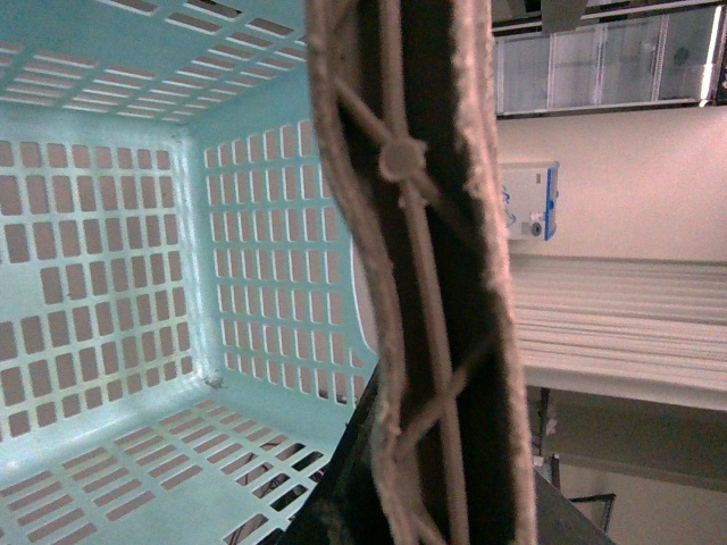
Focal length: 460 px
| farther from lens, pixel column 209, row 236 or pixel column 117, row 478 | pixel column 209, row 236 |
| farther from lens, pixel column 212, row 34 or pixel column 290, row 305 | pixel column 290, row 305 |
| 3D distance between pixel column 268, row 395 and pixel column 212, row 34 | 23.6 centimetres |
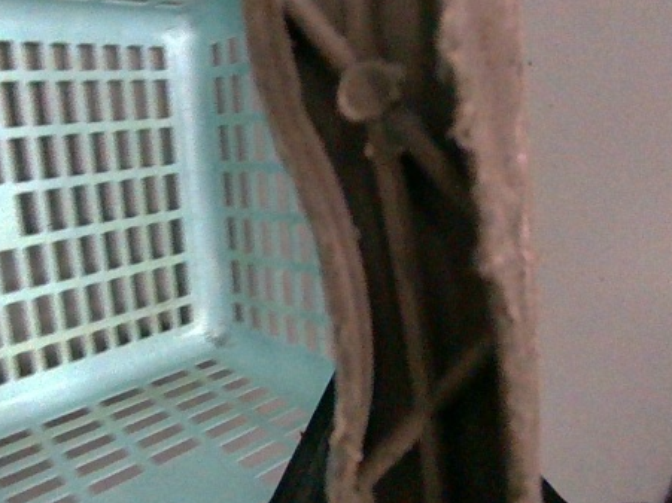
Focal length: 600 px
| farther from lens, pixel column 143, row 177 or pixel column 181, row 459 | pixel column 143, row 177 |
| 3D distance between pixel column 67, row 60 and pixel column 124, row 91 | 3.3 centimetres |
